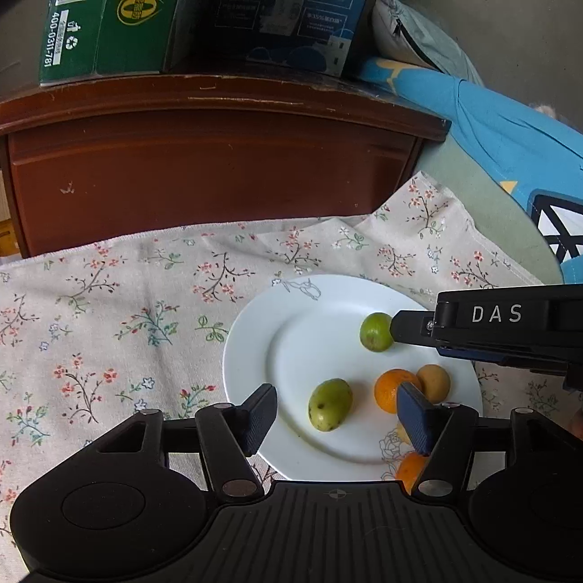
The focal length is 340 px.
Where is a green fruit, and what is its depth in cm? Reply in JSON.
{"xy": [331, 399], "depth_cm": 20.4}
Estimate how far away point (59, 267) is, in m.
0.231
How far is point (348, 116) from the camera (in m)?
0.283
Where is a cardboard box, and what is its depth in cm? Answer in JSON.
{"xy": [309, 35], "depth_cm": 37.1}
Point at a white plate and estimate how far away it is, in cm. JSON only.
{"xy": [296, 337], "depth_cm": 26.2}
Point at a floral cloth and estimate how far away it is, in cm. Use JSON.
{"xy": [94, 335], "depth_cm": 20.8}
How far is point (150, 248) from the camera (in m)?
0.280
